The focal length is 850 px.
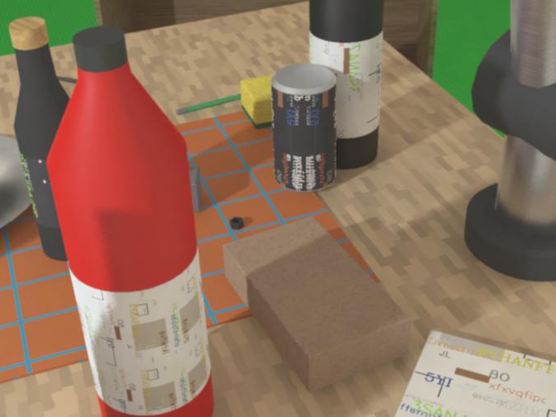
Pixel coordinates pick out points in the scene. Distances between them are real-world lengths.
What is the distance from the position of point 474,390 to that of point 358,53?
0.37 metres

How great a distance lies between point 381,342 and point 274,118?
28.9 centimetres

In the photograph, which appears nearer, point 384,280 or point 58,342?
point 58,342

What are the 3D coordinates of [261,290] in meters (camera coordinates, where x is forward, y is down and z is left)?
(0.712, 0.069, 0.014)

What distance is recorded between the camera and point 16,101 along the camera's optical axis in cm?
110.5

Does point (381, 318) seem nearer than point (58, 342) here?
Yes

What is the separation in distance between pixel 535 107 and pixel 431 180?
0.23m

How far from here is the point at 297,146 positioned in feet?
2.84

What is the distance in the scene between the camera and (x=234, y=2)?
2.00 m

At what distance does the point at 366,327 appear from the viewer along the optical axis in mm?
672

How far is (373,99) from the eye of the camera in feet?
2.98

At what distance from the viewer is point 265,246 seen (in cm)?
76.2

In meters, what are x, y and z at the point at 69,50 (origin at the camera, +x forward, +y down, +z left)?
(1.232, -0.230, 0.304)

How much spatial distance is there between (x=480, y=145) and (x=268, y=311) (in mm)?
394

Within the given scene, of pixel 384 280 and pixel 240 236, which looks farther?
pixel 240 236

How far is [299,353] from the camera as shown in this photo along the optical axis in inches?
26.05

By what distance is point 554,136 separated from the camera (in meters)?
0.69
